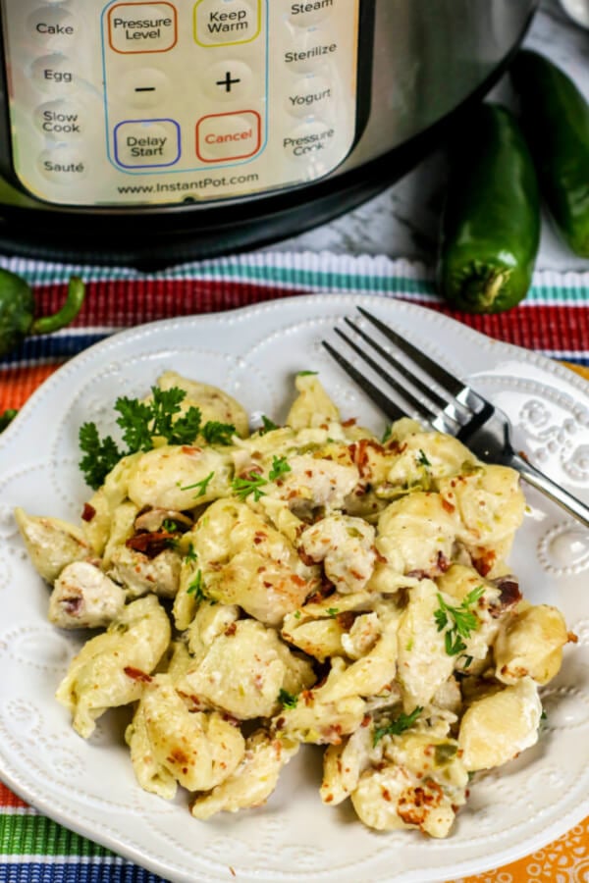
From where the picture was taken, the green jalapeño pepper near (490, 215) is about 67 centimeters away.
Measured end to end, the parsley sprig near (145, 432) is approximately 5 centimeters.
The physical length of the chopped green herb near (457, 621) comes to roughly 2 centimeters.
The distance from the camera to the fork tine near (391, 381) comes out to 61 centimeters.
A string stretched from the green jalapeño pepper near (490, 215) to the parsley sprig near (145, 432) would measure 17 centimeters.
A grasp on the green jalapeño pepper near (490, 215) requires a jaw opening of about 4 centimeters.
